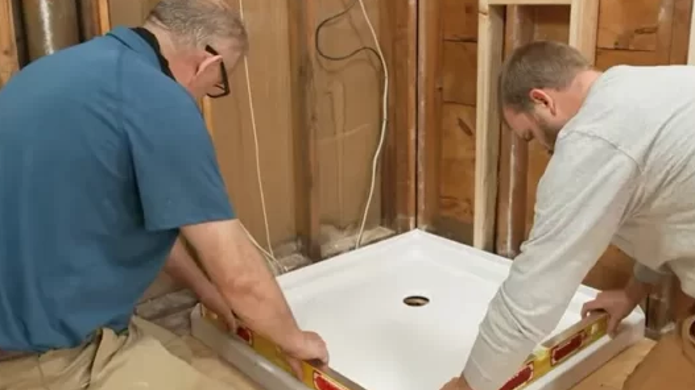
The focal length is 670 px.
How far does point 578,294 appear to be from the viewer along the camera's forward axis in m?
2.26

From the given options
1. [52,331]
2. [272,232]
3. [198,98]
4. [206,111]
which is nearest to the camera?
[52,331]

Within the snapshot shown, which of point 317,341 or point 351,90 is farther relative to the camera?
point 351,90

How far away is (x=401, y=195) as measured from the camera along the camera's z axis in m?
2.91

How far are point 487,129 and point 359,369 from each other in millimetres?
1090

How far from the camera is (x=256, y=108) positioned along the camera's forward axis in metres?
2.55

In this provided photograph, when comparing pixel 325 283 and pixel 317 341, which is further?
pixel 325 283

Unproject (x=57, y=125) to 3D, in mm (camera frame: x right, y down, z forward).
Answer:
(-561, -137, 1349)

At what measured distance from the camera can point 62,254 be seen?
1.38 meters

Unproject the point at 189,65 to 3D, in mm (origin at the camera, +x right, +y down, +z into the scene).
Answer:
(-363, -303, 1574)

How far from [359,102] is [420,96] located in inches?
10.1

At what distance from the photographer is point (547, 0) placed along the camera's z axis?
2239mm

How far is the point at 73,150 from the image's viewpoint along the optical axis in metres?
1.35

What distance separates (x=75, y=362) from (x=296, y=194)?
1.38m

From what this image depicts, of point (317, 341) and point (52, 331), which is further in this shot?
point (317, 341)

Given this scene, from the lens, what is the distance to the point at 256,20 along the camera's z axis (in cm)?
246

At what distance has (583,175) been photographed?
4.17ft

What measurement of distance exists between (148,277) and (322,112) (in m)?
1.30

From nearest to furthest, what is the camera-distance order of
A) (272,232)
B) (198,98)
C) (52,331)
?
(52,331) → (198,98) → (272,232)

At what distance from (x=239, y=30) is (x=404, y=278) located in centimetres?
130

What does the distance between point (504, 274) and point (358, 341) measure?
0.65 meters

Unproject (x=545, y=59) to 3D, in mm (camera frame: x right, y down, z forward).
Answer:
(423, -288, 1392)

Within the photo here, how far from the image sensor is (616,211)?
1.28 meters
